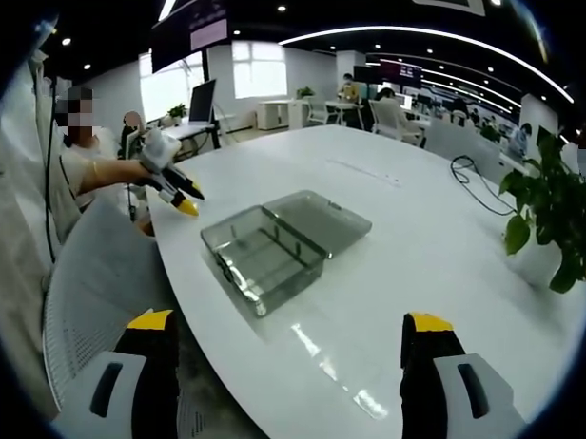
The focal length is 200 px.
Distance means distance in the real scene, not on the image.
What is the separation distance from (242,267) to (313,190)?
0.883ft

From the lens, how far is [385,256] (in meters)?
0.301

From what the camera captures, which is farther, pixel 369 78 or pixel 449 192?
pixel 369 78

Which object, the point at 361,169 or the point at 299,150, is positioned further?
the point at 299,150

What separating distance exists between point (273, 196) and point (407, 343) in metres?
0.417

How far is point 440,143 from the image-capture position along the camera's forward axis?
2.621ft

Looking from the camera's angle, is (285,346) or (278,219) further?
(278,219)

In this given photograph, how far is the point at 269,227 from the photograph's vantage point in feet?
1.134

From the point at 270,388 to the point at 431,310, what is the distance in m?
0.229

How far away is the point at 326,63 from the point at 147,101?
500.8 cm

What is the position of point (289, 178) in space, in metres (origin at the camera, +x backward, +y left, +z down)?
(-0.539, 0.009, -0.112)

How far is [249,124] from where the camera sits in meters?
4.586

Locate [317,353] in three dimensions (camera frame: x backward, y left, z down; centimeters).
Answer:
(-18.6, -2.7, 14.8)

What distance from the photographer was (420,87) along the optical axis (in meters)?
1.815

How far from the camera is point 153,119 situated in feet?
10.392

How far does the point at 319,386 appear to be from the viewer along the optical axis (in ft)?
0.505

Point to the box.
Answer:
(263,251)

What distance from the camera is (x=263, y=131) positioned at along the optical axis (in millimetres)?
4336
